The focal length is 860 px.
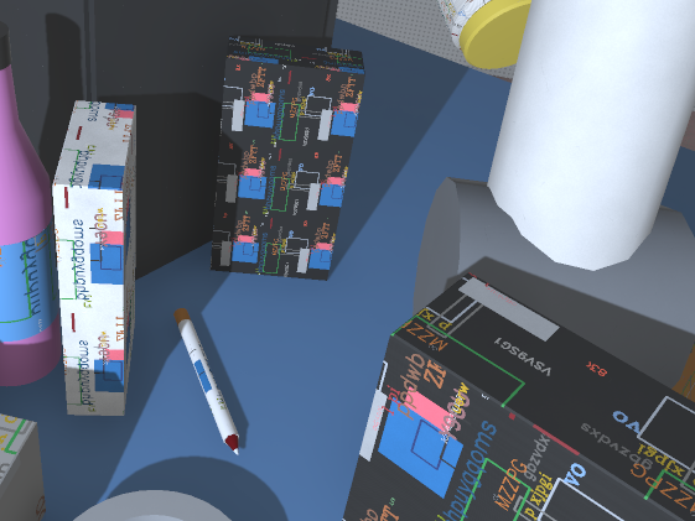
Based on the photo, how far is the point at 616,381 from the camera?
32.3 centimetres

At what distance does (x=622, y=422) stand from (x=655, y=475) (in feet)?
0.08

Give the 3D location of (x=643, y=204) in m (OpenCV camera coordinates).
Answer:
(0.133, -0.025, 0.390)

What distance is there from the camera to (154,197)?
2.018 ft

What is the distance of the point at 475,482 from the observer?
32.9 centimetres

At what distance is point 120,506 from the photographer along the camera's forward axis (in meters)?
0.46

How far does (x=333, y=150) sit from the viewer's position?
60.7 centimetres

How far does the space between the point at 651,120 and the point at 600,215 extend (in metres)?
0.05

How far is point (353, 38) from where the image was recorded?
106.3cm

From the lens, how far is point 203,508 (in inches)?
18.53

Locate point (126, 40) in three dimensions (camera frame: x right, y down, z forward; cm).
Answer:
(-13.5, -13.5, 52.2)

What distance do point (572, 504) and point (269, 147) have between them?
0.37m

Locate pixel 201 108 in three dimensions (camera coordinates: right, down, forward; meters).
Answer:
(-0.104, -0.109, 0.608)

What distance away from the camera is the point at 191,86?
1.928ft

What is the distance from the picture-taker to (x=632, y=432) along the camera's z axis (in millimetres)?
303
